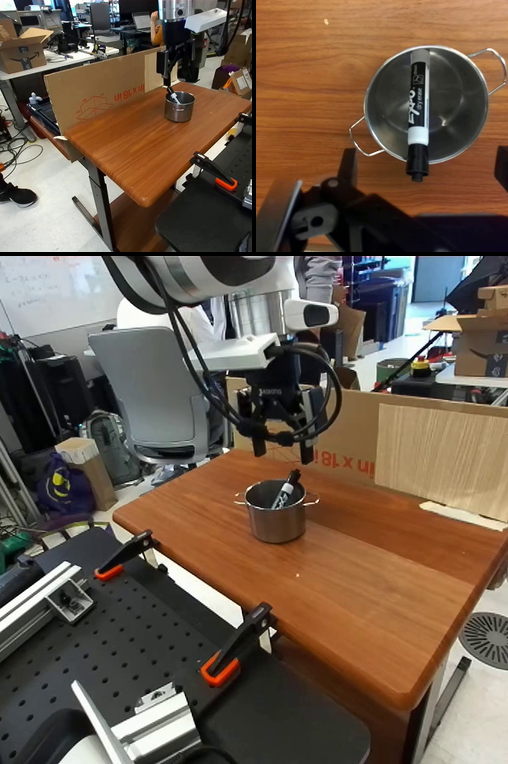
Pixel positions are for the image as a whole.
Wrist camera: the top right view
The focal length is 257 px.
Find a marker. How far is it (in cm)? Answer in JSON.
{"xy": [419, 95], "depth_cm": 20.9}
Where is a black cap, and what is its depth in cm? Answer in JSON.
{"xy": [418, 159], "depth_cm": 19.1}
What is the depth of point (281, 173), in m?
0.30
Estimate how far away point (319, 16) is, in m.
0.25
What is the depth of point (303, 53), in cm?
26.2
